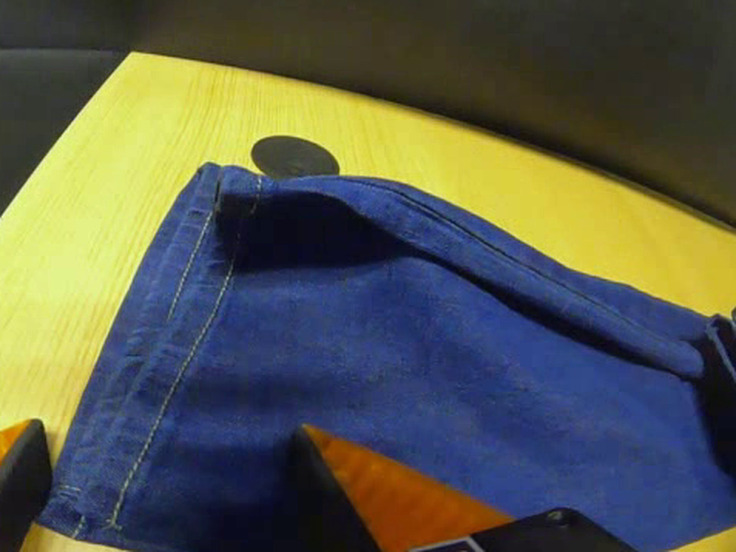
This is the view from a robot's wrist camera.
depth of the spot at (513, 36) relative to the yellow wooden desk seen at (51, 293), how much more

3.6in

What is the distance between the camera and the spot at (118, 265)?

5.4in

What's the difference between how far the spot at (377, 119) is and how far the spot at (28, 543) is from the camera?

6.1in

Pick the farther one: the spot at (280, 319) or the spot at (47, 6).

the spot at (47, 6)

